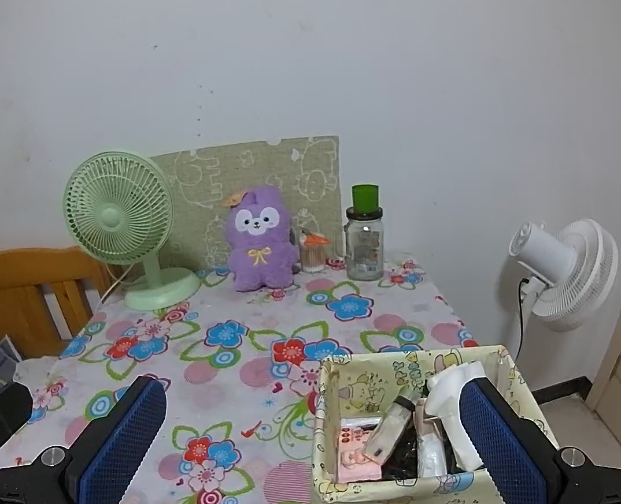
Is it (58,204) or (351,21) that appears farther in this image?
(58,204)

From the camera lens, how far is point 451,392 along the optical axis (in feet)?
0.83

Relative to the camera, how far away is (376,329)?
1.791 feet

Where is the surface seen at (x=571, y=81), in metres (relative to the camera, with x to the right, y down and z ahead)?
(0.702, -0.482, 0.693)

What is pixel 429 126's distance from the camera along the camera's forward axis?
74.4 centimetres

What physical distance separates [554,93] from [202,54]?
866 millimetres

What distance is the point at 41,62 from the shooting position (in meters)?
0.61

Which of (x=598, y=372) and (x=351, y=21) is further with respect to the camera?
(x=598, y=372)

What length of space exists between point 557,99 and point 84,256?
1.28 metres

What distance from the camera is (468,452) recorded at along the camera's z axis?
0.739 feet

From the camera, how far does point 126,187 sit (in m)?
0.54

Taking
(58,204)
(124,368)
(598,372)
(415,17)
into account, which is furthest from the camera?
(598,372)

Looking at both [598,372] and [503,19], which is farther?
[598,372]

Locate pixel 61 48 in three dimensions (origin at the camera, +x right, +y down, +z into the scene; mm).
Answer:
(-602, -513, 602)

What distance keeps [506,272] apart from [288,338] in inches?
26.60

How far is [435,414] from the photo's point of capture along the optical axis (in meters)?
0.25

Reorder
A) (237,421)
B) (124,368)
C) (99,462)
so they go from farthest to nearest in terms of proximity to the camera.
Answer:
(124,368), (237,421), (99,462)

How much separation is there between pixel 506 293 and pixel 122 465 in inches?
40.75

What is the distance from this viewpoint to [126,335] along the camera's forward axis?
57.4cm

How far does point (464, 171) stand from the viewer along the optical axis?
78.3 centimetres

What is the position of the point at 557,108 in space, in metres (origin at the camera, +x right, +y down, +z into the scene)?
(0.650, -0.397, 0.723)

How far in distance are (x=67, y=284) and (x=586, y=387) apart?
188.8cm

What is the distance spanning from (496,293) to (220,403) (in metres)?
0.81
